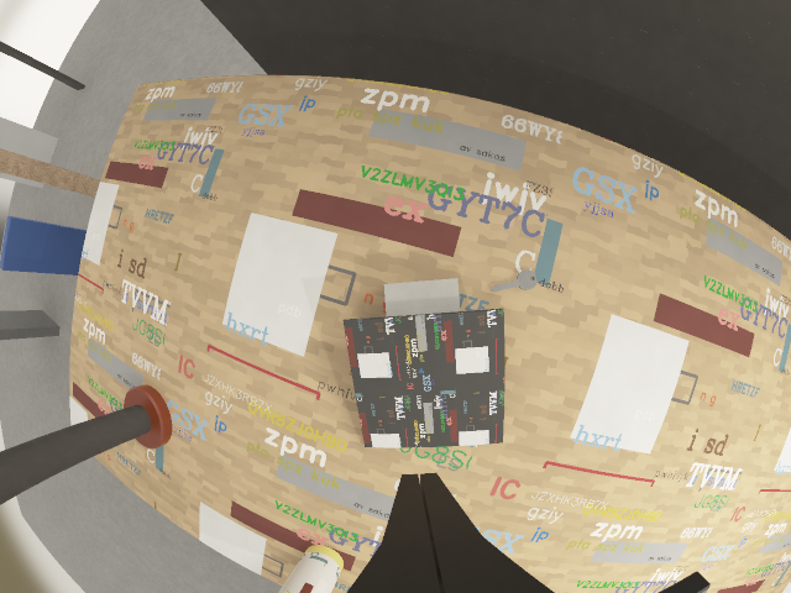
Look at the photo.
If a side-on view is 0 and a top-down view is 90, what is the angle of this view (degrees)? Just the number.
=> 81
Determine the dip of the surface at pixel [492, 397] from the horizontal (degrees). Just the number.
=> 14
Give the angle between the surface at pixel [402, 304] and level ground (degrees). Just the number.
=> 0
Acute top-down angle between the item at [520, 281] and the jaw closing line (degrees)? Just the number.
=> 13
